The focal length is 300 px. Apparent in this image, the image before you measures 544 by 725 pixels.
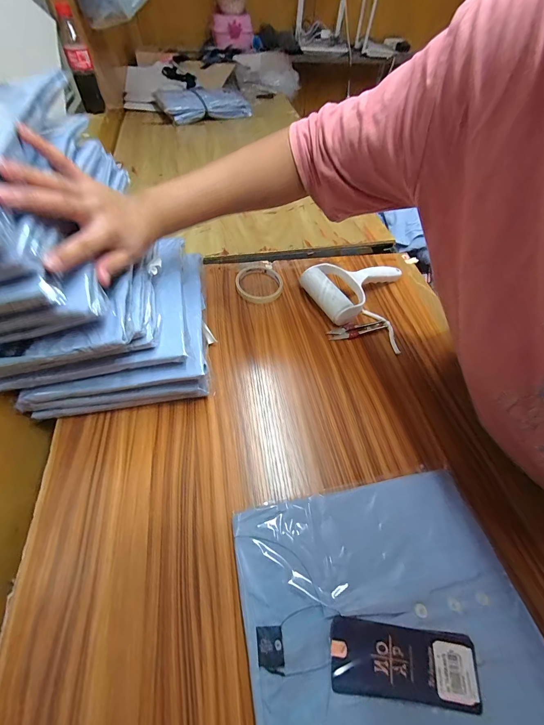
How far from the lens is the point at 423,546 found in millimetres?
292

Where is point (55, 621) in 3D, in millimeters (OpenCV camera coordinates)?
(-194, 232, 264)

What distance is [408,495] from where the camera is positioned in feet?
1.06

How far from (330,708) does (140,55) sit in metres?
2.02

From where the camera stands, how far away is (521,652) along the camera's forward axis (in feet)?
0.82

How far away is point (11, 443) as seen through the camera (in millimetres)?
336

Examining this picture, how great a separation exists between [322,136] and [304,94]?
1.63 m

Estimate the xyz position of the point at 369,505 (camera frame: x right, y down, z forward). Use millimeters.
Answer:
(104, 152, 314)

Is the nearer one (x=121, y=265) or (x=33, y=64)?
(x=121, y=265)

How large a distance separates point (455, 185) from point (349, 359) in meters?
0.25

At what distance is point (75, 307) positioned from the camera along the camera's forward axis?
0.25 metres

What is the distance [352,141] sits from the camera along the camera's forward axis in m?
0.29

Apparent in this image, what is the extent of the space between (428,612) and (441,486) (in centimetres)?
12.2

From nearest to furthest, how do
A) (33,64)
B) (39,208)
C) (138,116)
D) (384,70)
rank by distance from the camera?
(39,208) < (33,64) < (138,116) < (384,70)

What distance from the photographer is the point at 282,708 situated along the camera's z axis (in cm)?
22.7

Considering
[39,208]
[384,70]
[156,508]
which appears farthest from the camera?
[384,70]

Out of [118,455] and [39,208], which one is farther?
[118,455]

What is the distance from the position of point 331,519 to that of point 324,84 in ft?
6.60

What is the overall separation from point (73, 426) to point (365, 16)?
2.25 meters

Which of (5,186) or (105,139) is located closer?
(5,186)

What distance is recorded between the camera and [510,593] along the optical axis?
27.5cm

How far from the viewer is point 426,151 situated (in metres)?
0.25

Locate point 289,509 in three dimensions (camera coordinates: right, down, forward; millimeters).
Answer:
(19, 156, 312)
